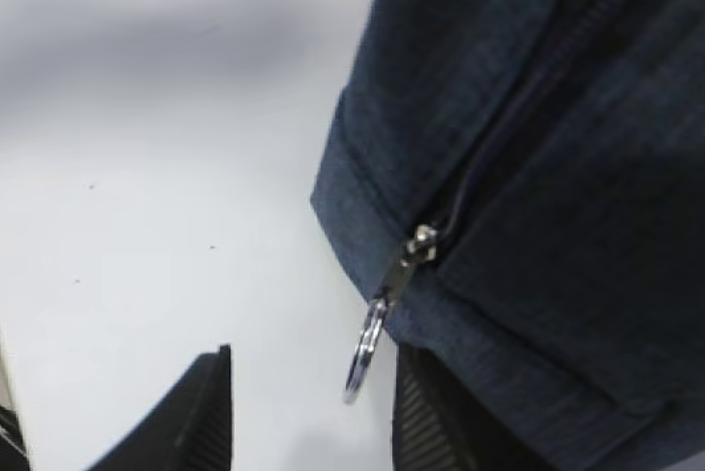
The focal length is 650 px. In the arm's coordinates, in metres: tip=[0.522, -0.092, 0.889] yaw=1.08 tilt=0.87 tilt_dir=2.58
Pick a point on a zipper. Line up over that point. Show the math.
Zipper: pixel (471, 186)
Where the gripper would land: (281, 459)
Error right in the image ≈ 0.026 m
Error up in the image ≈ 0.028 m
Image right, in the arm's axes = (cos(yaw), sin(yaw)) = (cos(1.08), sin(1.08)) = (0.471, 0.882)
Image up, in the arm's axes = (-sin(yaw), cos(yaw)) = (-0.882, 0.471)
Move = error right × image right + error up × image up = 0.026 × (0.471, 0.882) + 0.028 × (-0.882, 0.471) = (-0.012, 0.036) m
Target = tip + move = (0.522, -0.092) + (-0.012, 0.036) = (0.510, -0.056) m
Distance to move = √((-0.012)² + 0.036²) = 0.038 m
Lined up before moving (within 0.02 m)? 0.038 ≥ 0.02, so no
